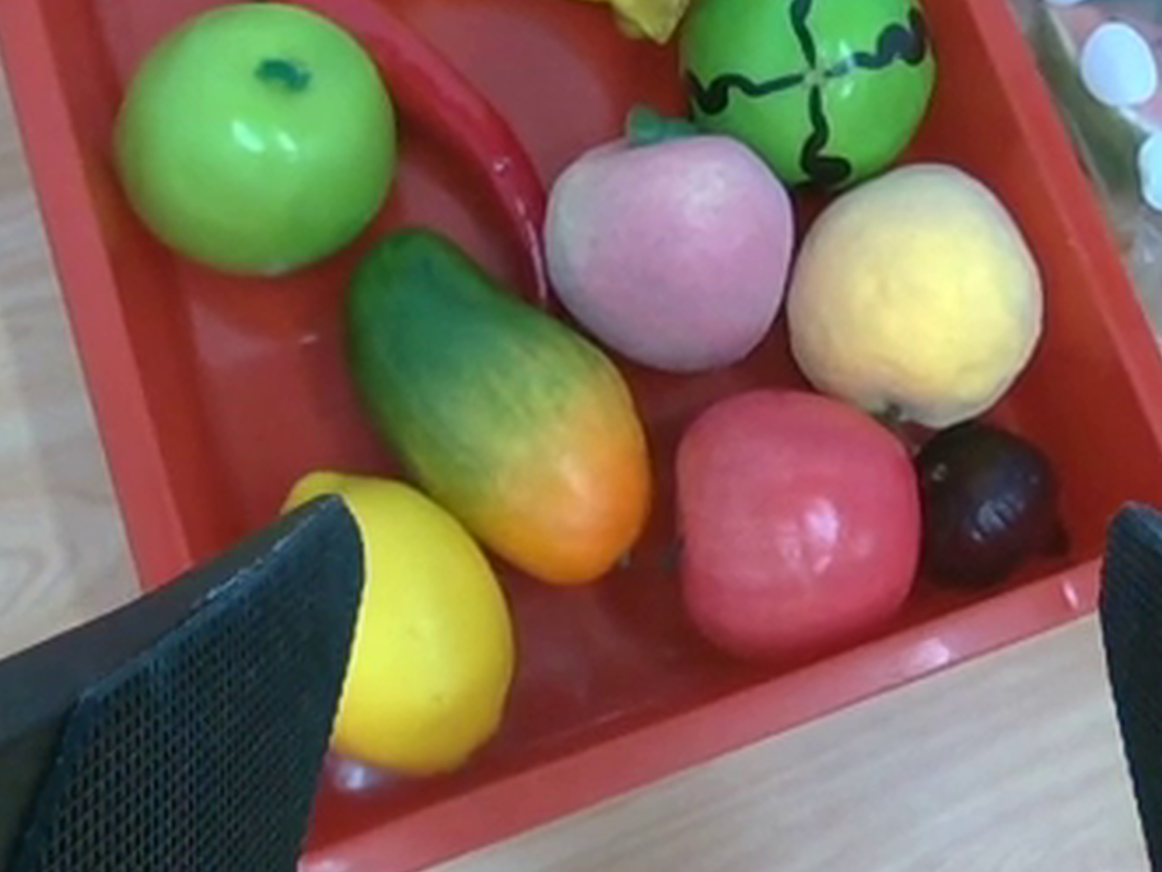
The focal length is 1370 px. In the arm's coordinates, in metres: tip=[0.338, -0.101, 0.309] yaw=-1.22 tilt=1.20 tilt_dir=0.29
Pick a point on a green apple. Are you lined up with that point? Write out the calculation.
Green apple: at (260, 117)
Where the gripper would land if lowered vertically: (590, 728)
Offset right in the image ≈ -0.102 m
Offset up in the image ≈ 0.160 m
Image right, in the arm's axes = (cos(yaw), sin(yaw)) = (cos(-1.22), sin(-1.22)) = (0.344, -0.939)
Image up, in the arm's axes = (-sin(yaw), cos(yaw)) = (0.939, 0.344)
Move = offset right · image right + offset up · image up = -0.102 · (0.344, -0.939) + 0.160 · (0.939, 0.344) = (0.115, 0.151) m
Goal = tip + move = (0.338, -0.101) + (0.115, 0.151) = (0.453, 0.050) m
Distance to move = √(0.115² + 0.151²) = 0.190 m
Lined up (within 0.02 m)? 0.190 ≥ 0.02, so no
